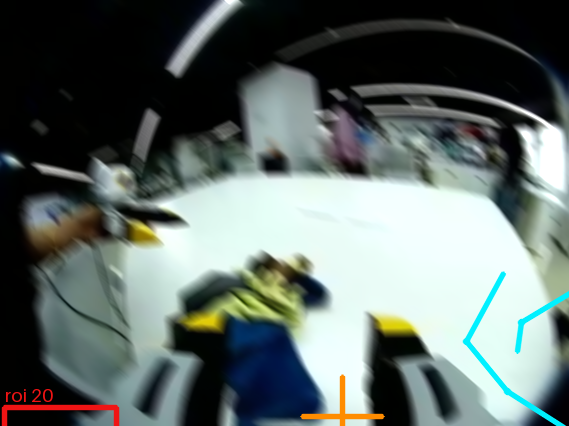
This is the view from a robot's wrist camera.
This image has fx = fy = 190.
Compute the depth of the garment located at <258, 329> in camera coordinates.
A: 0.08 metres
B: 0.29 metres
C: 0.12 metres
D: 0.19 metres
D
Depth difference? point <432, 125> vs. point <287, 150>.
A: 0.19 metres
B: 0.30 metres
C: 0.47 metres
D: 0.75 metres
D
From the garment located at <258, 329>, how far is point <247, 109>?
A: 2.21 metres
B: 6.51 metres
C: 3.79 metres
C
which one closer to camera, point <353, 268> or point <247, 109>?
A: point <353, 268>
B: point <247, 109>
A
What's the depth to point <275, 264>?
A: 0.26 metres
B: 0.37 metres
A
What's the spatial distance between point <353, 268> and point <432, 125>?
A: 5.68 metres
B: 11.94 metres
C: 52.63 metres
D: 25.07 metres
A
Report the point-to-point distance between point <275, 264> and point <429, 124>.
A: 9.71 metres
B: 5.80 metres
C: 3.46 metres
B
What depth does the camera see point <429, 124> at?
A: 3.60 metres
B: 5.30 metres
A
